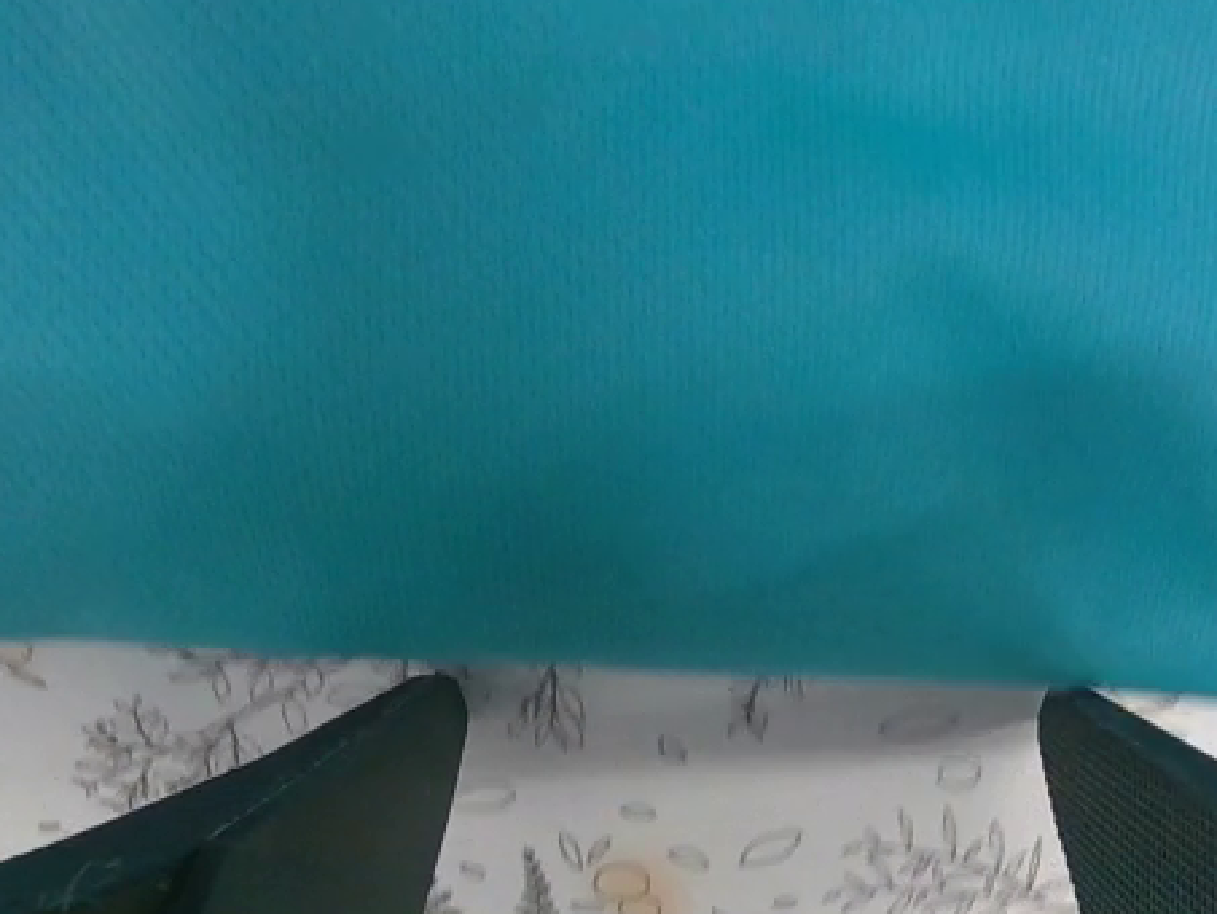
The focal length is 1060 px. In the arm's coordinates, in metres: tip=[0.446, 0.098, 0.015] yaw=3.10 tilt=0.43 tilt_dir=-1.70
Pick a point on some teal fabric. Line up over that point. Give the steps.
Teal fabric: at (1003, 299)
Spot straight below the gripper: (742, 689)
Offset right in the picture ≈ 0.030 m
Offset up in the picture ≈ 0.056 m
Picture right, in the arm's axes = (cos(yaw), sin(yaw)) = (cos(3.10), sin(3.10)) = (-0.999, 0.042)
Picture up, in the arm's axes = (-sin(yaw), cos(yaw)) = (-0.042, -0.999)
Move = offset right * picture right + offset up * picture up = 0.030 * (-0.999, 0.042) + 0.056 * (-0.042, -0.999) = (-0.032, -0.055) m
Goal = tip + move = (0.446, 0.098) + (-0.032, -0.055) = (0.414, 0.043) m
Length of the move = sqrt((-0.032)^2 + (-0.055)^2) = 0.064 m
Lined up already (within 0.02 m)? 0.064 >= 0.02, so no
